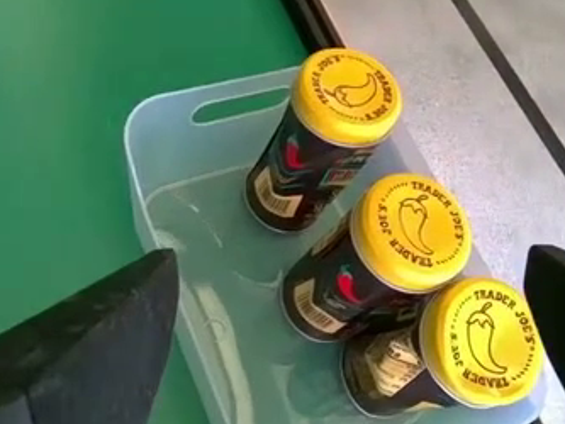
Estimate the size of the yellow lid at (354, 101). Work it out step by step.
Actual span: about 4.7 cm
Endpoints: (300, 74), (395, 121)
Span in the image = sqrt((395 - 300)^2 + (121 - 74)^2) = 106 px
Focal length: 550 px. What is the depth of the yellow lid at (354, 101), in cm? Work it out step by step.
Depth = focal length * actual span / span in the image = 550 * 4.7 / 106 = 24.4 cm
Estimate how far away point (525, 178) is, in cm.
161.4
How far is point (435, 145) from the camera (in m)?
1.559
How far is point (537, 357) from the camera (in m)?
0.217
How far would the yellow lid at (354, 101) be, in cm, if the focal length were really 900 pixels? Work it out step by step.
Depth = focal length * actual span / span in the image = 900 * 4.7 / 106 = 39.9 cm
